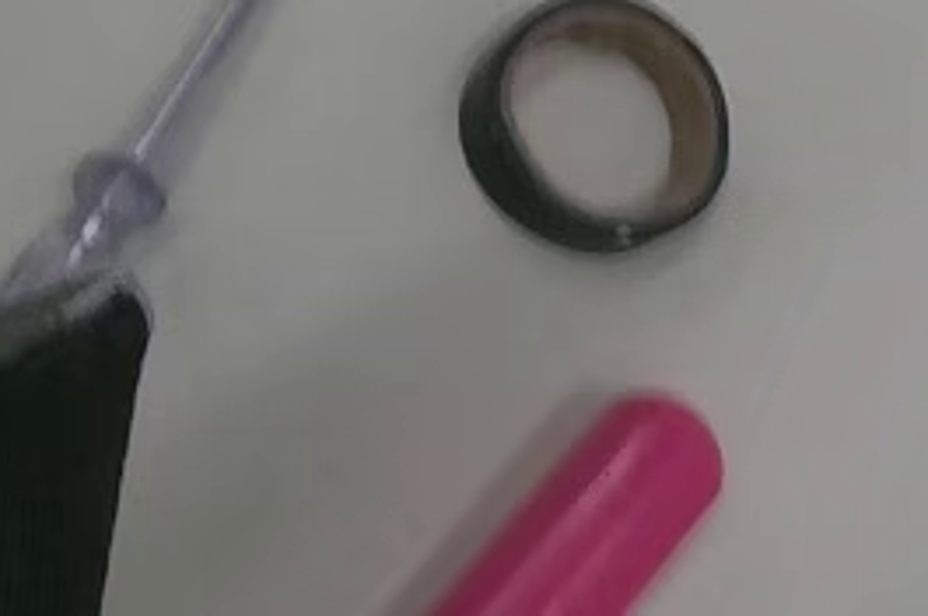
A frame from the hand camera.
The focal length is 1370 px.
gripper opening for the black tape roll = 42 mm
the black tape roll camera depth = 222 mm
